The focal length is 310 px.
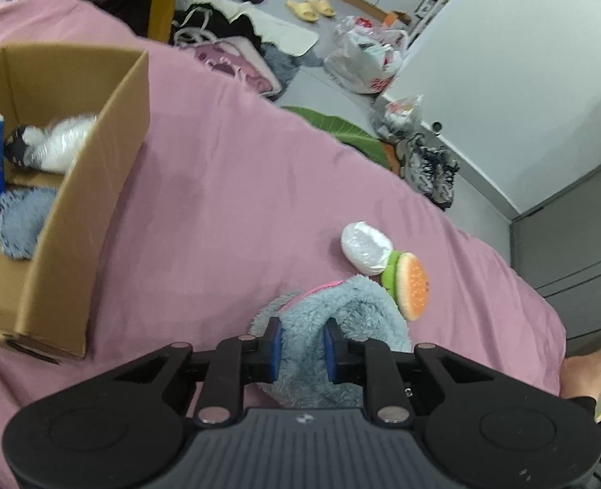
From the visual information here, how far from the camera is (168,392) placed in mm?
67

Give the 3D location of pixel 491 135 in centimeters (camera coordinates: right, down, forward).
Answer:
(80.0, -46.6, 104.8)

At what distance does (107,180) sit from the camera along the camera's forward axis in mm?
155

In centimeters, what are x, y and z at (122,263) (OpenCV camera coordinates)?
(-12.4, 1.3, 18.9)

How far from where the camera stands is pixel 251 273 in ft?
0.73

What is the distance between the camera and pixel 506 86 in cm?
85.6

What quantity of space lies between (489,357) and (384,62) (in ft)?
3.61

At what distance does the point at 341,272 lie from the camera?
0.25m

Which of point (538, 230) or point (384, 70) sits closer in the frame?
point (384, 70)

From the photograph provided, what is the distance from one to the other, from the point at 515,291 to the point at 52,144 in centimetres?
50.8

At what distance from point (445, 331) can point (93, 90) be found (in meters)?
0.38

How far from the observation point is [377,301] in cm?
15.7

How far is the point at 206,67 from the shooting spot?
0.29 m

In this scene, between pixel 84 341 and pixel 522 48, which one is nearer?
pixel 84 341

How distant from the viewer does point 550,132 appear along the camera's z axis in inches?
34.68

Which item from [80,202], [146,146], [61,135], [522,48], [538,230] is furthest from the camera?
[538,230]

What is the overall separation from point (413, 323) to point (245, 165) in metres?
0.20

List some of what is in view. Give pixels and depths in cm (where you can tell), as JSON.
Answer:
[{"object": "burger plush", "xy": [411, 292], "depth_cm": 23.5}, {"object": "pink bedsheet", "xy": [224, 191], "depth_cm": 24.0}, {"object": "grey cabinet", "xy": [574, 245]}, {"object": "open cardboard box", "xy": [101, 207], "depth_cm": 15.3}]
